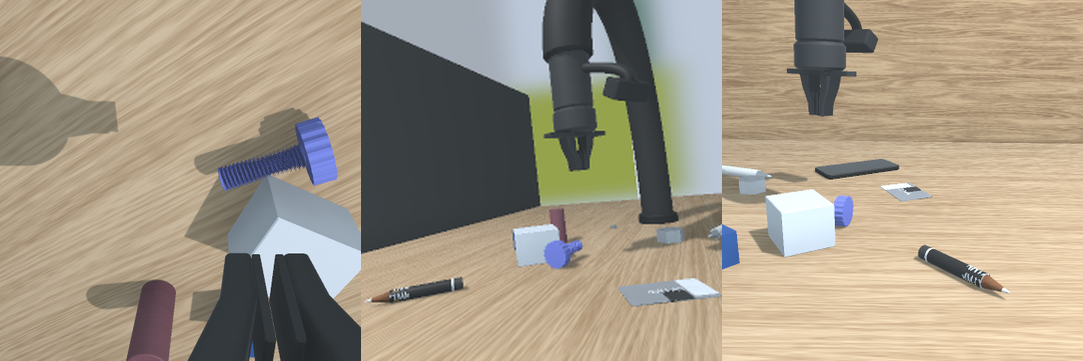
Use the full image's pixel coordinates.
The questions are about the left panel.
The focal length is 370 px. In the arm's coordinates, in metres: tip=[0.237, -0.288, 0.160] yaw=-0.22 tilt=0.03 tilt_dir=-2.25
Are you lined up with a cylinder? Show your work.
Cylinder: pixel (153, 323)
Where the gripper would land: (237, 116)
Gap right in the image ~ -0.057 m
Gap up in the image ~ -0.142 m
Image right, in the arm's axes = (cos(yaw), sin(yaw)) = (cos(-0.22), sin(-0.22)) = (0.976, -0.218)
Image up, in the arm's axes = (-sin(yaw), cos(yaw)) = (0.218, 0.976)
Move = gap right * image right + gap up * image up = -0.057 * (0.976, -0.218) + (-0.142) * (0.218, 0.976) = (-0.087, -0.126) m
Goal = tip + move = (0.237, -0.288) + (-0.087, -0.126) = (0.150, -0.414) m
Length of the move = sqrt((-0.087)**2 + (-0.126)**2) = 0.153 m
Lined up (within 0.02 m)? 0.153 >= 0.02, so no
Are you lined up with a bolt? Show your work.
Bolt: pixel (293, 157)
Where the gripper would land: (237, 116)
Gap right in the image ~ 0.031 m
Gap up in the image ~ -0.017 m
Image right, in the arm's axes = (cos(yaw), sin(yaw)) = (cos(-0.22), sin(-0.22)) = (0.976, -0.218)
Image up, in the arm's axes = (-sin(yaw), cos(yaw)) = (0.218, 0.976)
Move = gap right * image right + gap up * image up = 0.031 * (0.976, -0.218) + (-0.017) * (0.218, 0.976) = (0.027, -0.023) m
Goal = tip + move = (0.237, -0.288) + (0.027, -0.023) = (0.264, -0.311) m
Length of the move = sqrt(0.027**2 + (-0.023)**2) = 0.035 m
Lined up (within 0.02 m)? 0.035 >= 0.02, so no
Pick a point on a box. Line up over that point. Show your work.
Box: pixel (300, 230)
Where the gripper would land: (237, 116)
Gap right in the image ~ 0.034 m
Gap up in the image ~ -0.049 m
Image right, in the arm's axes = (cos(yaw), sin(yaw)) = (cos(-0.22), sin(-0.22)) = (0.976, -0.218)
Image up, in the arm's axes = (-sin(yaw), cos(yaw)) = (0.218, 0.976)
Move = gap right * image right + gap up * image up = 0.034 * (0.976, -0.218) + (-0.049) * (0.218, 0.976) = (0.023, -0.055) m
Goal = tip + move = (0.237, -0.288) + (0.023, -0.055) = (0.260, -0.343) m
Length of the move = sqrt(0.023**2 + (-0.055)**2) = 0.060 m
Lined up before moving (within 0.02 m)? 0.060 >= 0.02, so no
